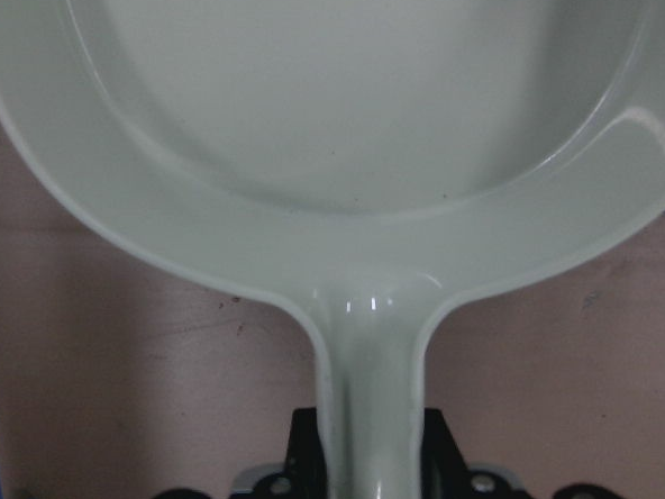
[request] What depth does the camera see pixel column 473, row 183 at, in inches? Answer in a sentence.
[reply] The estimated depth of pixel column 473, row 183 from the camera is 7.3 inches.
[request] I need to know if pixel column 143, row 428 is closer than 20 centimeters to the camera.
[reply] no
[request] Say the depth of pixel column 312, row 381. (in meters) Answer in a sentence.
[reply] The distance between the lens and pixel column 312, row 381 is 0.322 meters.
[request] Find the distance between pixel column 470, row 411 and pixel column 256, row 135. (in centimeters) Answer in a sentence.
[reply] The real-world distance between pixel column 470, row 411 and pixel column 256, row 135 is approximately 23.2 centimeters.
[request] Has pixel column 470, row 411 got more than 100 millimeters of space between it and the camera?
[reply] yes
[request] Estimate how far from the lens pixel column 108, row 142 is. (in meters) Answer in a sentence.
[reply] The distance between the lens and pixel column 108, row 142 is 0.166 meters.
